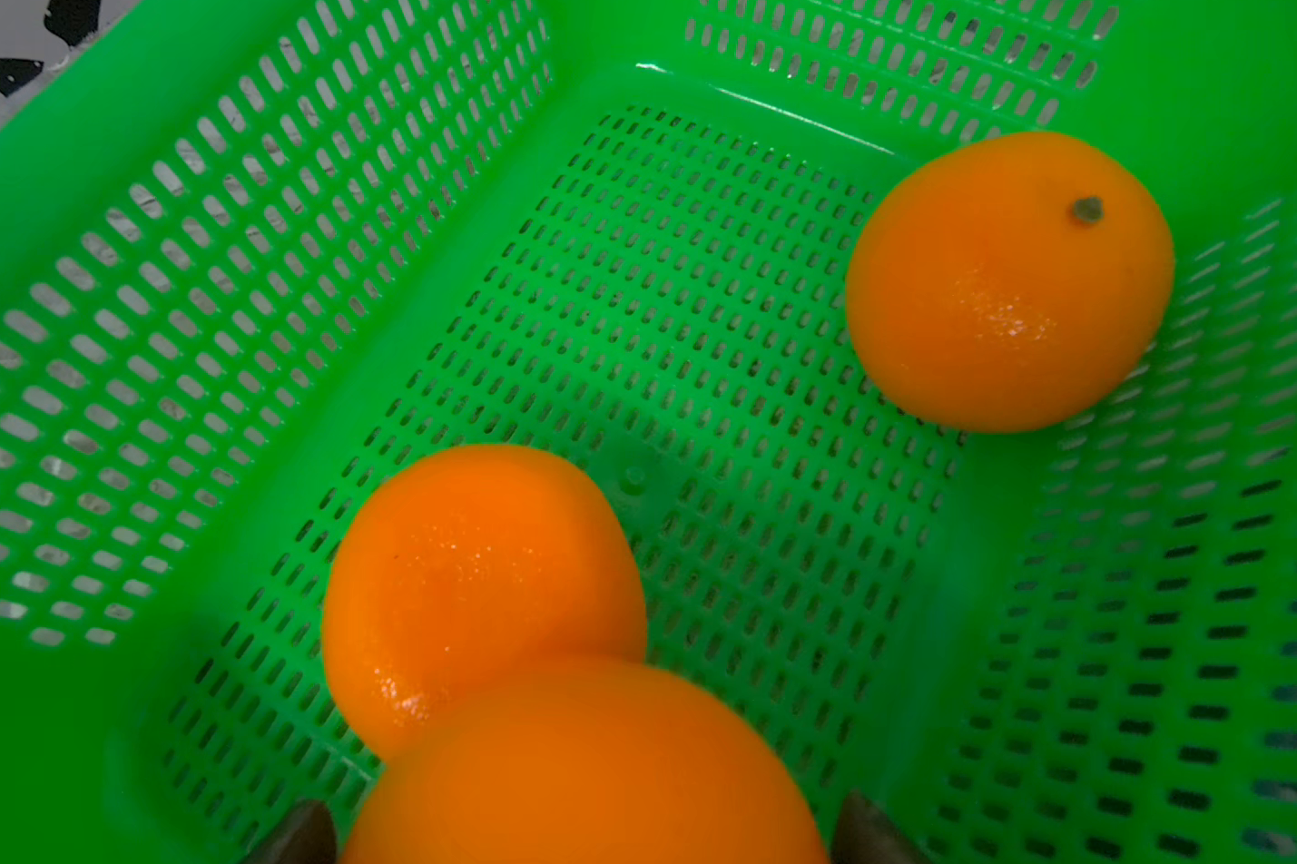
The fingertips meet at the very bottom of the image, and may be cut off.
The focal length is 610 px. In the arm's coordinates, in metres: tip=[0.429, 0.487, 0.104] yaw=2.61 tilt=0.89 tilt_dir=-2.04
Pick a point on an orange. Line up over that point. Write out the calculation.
Orange: at (1016, 262)
Spot straight below the gripper: (587, 832)
Offset right in the picture ≈ 0.100 m
Offset up in the picture ≈ 0.112 m
Picture right, in the arm's axes = (cos(yaw), sin(yaw)) = (cos(2.61), sin(2.61)) = (-0.862, 0.507)
Picture up, in the arm's axes = (-sin(yaw), cos(yaw)) = (-0.507, -0.862)
Move = offset right × picture right + offset up × picture up = 0.100 × (-0.862, 0.507) + 0.112 × (-0.507, -0.862) = (-0.143, -0.046) m
Target = tip + move = (0.429, 0.487) + (-0.143, -0.046) = (0.286, 0.441) m
Length of the move = √((-0.143)² + (-0.046)²) = 0.150 m
Lined up already (within 0.02 m)? 0.150 ≥ 0.02, so no
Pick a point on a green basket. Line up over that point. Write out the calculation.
Green basket: at (411, 198)
Spot straight below the gripper: (587, 832)
Offset right in the picture ≈ -0.063 m
Offset up in the picture ≈ 0.172 m
Picture right, in the arm's axes = (cos(yaw), sin(yaw)) = (cos(2.61), sin(2.61)) = (-0.862, 0.507)
Picture up, in the arm's axes = (-sin(yaw), cos(yaw)) = (-0.507, -0.862)
Move = offset right × picture right + offset up × picture up = -0.063 × (-0.862, 0.507) + 0.172 × (-0.507, -0.862) = (-0.033, -0.180) m
Target = tip + move = (0.429, 0.487) + (-0.033, -0.180) = (0.396, 0.307) m
Length of the move = √((-0.033)² + (-0.180)²) = 0.183 m
Lined up already (within 0.02 m)? 0.183 ≥ 0.02, so no
